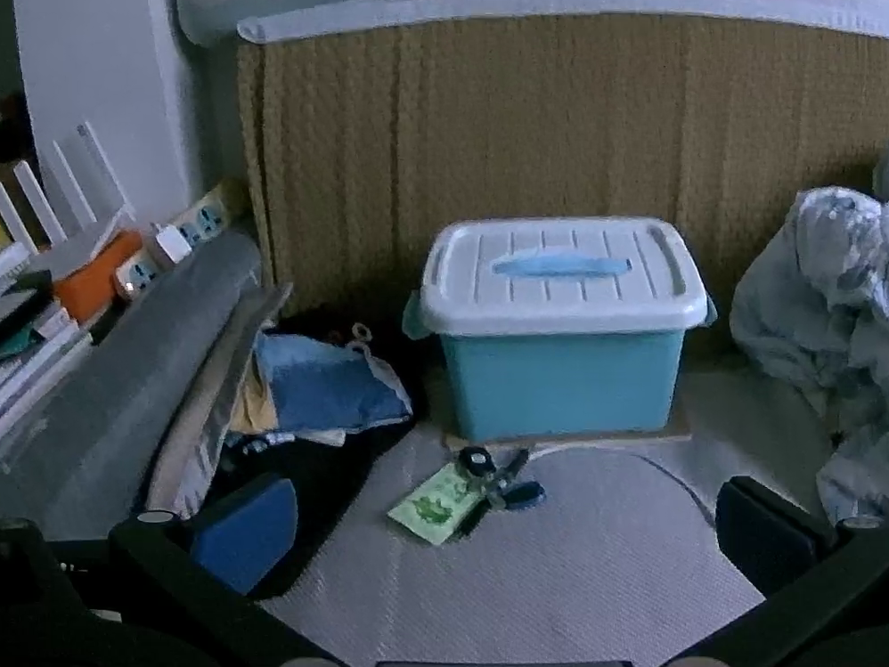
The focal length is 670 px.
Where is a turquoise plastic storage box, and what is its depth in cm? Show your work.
Location: (560, 323)
Edge pixels: (438, 334), (708, 317)
Apparent span = sqrt((708 - 438)**2 + (334 - 317)**2) = 271 px
True span ~ 23.9 cm
Depth = focal length * true span / apparent span = 670 * 23.9 / 271 = 59.1 cm
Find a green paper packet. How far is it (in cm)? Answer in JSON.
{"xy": [447, 496], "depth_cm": 59.3}
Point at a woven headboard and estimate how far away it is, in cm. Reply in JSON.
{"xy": [378, 139], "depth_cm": 75.2}
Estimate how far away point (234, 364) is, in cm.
61.8
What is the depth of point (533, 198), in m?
0.778
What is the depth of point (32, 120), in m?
0.742
